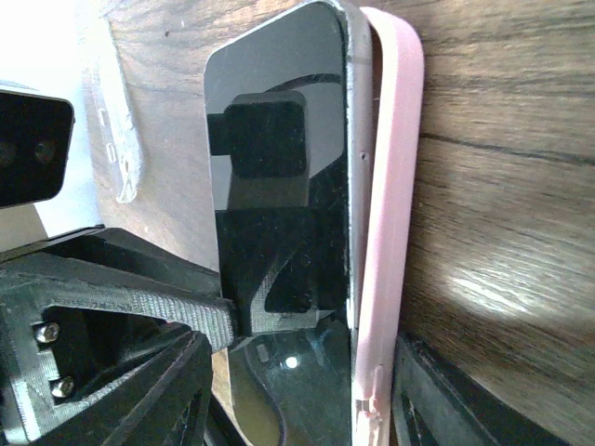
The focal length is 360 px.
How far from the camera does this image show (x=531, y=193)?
0.07 m

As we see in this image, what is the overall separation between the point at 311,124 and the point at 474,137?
35 mm

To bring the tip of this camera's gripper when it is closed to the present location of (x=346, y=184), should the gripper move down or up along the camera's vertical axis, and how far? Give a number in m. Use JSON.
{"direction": "up", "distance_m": 0.043}

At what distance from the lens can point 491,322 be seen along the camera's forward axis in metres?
0.08

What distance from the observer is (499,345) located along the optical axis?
7.5 centimetres

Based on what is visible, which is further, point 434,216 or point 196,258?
point 196,258

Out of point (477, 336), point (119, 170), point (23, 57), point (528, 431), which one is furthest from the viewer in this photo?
point (23, 57)

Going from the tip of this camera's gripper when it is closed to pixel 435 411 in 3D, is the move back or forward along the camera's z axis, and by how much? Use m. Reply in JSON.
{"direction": "back", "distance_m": 0.027}

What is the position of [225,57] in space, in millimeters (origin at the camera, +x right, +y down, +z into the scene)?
(-21, -50, 109)

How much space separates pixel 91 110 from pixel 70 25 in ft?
0.53

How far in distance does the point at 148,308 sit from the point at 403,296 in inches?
3.34

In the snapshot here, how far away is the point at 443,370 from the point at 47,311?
0.13 m

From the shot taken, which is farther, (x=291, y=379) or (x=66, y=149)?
(x=66, y=149)

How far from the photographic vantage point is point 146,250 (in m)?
0.16

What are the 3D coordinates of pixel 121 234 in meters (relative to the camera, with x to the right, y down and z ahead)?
(-0.080, 0.005, 0.166)

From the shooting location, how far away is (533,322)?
0.07 meters

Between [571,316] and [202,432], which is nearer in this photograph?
[571,316]

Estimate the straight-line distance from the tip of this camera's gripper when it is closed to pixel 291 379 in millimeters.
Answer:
24

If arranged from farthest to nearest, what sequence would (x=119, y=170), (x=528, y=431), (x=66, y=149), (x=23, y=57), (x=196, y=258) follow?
(x=23, y=57)
(x=119, y=170)
(x=196, y=258)
(x=66, y=149)
(x=528, y=431)

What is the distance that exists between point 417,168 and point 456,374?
45 millimetres

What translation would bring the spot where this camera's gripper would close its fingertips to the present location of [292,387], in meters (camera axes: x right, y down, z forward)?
(-0.003, 0.018, 0.020)

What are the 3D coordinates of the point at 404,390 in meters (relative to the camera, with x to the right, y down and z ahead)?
(0.026, 0.040, 0.086)

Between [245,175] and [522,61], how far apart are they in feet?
0.24

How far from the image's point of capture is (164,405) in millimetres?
65

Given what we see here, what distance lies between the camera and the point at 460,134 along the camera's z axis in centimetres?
7.5

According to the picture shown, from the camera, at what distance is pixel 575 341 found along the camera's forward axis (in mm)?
64

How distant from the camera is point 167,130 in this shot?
226 millimetres
